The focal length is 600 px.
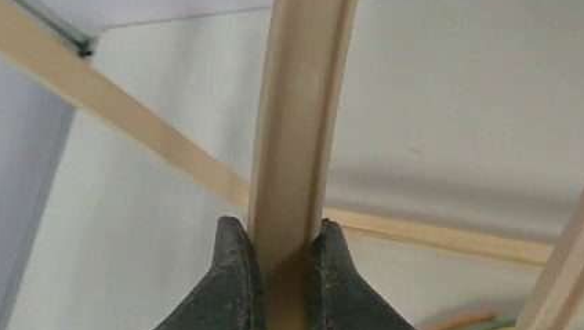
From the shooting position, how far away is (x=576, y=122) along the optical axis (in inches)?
19.08

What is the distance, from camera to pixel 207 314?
8.8 centimetres

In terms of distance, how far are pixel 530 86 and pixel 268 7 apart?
1.010 feet

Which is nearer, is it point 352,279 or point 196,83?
point 352,279

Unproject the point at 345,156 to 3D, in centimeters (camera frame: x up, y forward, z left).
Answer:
(0.8, 56.6, -5.1)

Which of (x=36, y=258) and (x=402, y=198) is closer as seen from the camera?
(x=402, y=198)

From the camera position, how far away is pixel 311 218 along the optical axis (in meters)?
0.12

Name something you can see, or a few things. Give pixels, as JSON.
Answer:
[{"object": "wooden hanger", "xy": [315, 37]}]

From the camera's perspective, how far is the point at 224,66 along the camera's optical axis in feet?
2.22

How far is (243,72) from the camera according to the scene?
25.99 inches

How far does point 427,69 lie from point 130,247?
360 mm

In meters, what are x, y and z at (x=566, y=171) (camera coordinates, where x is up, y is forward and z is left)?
(-0.005, 0.474, -0.220)

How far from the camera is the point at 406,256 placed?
505 mm

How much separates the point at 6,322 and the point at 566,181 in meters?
0.64

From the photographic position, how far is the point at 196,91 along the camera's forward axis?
680mm

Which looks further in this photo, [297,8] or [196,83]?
[196,83]

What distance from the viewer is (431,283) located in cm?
48.8

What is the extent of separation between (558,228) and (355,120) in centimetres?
20.8
